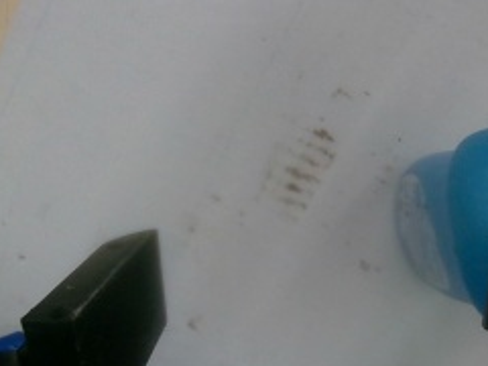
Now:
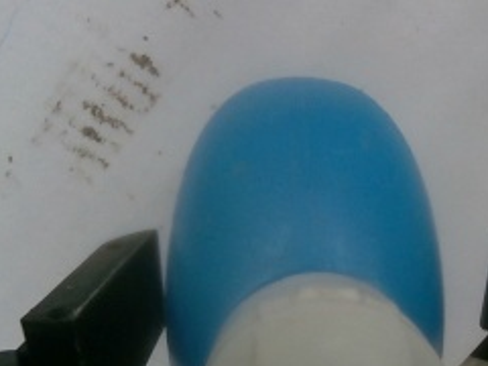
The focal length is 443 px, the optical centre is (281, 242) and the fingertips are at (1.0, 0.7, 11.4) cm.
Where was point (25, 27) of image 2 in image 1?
[243, 128]
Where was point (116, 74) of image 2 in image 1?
[305, 145]
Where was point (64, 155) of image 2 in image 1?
[275, 205]
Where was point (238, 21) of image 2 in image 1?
[382, 95]
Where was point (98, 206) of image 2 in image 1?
[302, 235]
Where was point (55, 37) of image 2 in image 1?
[263, 130]
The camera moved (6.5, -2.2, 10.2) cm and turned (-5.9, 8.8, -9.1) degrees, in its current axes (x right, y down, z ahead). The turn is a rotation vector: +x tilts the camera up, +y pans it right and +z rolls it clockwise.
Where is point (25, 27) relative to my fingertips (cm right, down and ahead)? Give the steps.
In image 1: (243, 128)
Lens distortion: small
Corrected for the turn = (243, 128) rotated by (5.9, -8.8, 9.1) degrees = (194, 64)
Disparity in x = 194 - 25 = 169 px
Pixels from centre = 194 - 281 = -87 px
Depth = (focal length * move right - pixels from centre * move ahead) / disparity = (443 * 6.5 - (-87) * 10.2) / 169 = (2879.5 - (-887.4)) / 169 = 3766.9 / 169 = 22.3 cm
Right of the camera ~ -13.0 cm
Down from the camera ~ -11.0 cm
From the fingertips = (right, down, depth) - fingertips = (-13.0, -11.0, 22.3) - (1.0, 0.7, 11.4) = (-14.0, -11.7, 10.9) cm
Between the fingers? no
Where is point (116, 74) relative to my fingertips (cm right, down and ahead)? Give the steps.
In image 1: (305, 145)
Lens distortion: small
Corrected for the turn = (305, 145) rotated by (5.9, -8.8, 9.1) degrees = (256, 96)
Disparity in x = 256 - 116 = 140 px
Pixels from centre = 256 - 281 = -25 px
Depth = (focal length * move right - pixels from centre * move ahead) / disparity = (443 * 6.5 - (-25) * 10.2) / 140 = (2879.5 - (-255)) / 140 = 3134.5 / 140 = 22.4 cm
Right of the camera = (x - centre x) * depth / focal length = (116 - 281) * 22.4 / 443 = -8.3 cm
Down from the camera = (y - centre y) * depth / focal length = (74 - 242) * 22.4 / 443 = -8.5 cm
From the fingertips = (right, down, depth) - fingertips = (-8.3, -8.5, 22.4) - (1.0, 0.7, 11.4) = (-9.3, -9.2, 11.0) cm
Between the fingers? no
